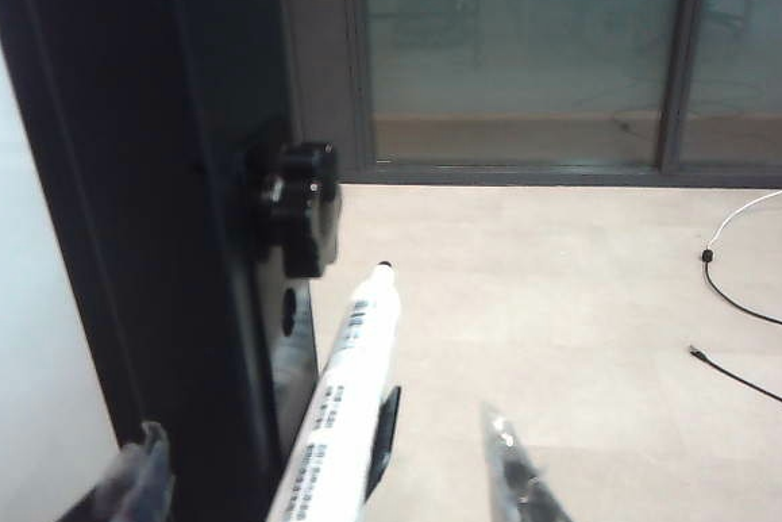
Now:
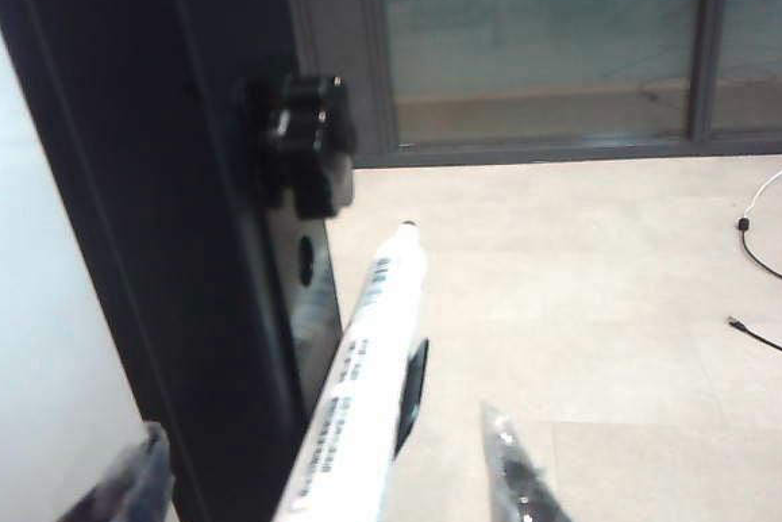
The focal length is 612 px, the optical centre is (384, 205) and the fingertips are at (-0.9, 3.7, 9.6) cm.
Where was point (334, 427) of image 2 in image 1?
[309, 475]
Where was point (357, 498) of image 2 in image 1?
out of view
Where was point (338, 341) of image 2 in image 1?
[314, 385]
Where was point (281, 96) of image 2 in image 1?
[276, 164]
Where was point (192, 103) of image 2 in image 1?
[197, 180]
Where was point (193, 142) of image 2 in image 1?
[193, 208]
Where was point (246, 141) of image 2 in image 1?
[242, 205]
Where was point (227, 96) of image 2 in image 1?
[227, 167]
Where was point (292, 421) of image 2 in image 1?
[269, 465]
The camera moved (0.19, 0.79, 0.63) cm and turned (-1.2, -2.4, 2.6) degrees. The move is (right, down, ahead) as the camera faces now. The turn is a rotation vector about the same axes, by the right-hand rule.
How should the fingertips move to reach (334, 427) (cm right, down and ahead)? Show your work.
Same point in image 1: (309, 475)
Lens distortion: small
Without the rotation = (309, 475) rotated by (1.2, 2.4, -2.6) degrees = (347, 461)
Disparity in y = 461 - 427 = 34 px
Pixels from centre = 461 - 205 = 256 px
Depth = (focal length * move down - pixels from centre * move ahead) / disparity = (612 * 0.79 - 256 * 0.63) / 34 = (483.48 - 161.28) / 34 = 322.2 / 34 = 9.5 cm
Right of the camera = (x - centre x) * depth / focal length = (334 - 384) * 9.5 / 612 = -0.8 cm
Down from the camera = (y - centre y) * depth / focal length = (427 - 205) * 9.5 / 612 = 3.4 cm
From the fingertips = (right, down, depth) - fingertips = (-0.8, 3.4, 9.5) - (-0.9, 3.7, 9.6) = (0.1, -0.3, -0.1) cm
If I closed now, would that point be between the fingertips? yes
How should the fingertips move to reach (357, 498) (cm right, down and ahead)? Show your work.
Same point in image 1: out of view, so can't triangulate
Depth ~ 8.9 cm
Right of the camera = (x - centre x) * depth / focal length = (357 - 384) * 8.9 / 612 = -0.4 cm
Down from the camera = (y - centre y) * depth / focal length = (498 - 205) * 8.9 / 612 = 4.3 cm
From the fingertips = (right, down, depth) - fingertips = (-0.4, 4.3, 8.9) - (-0.9, 3.7, 9.6) = (0.5, 0.6, -0.7) cm
If I closed now, would that point be between the fingertips? yes
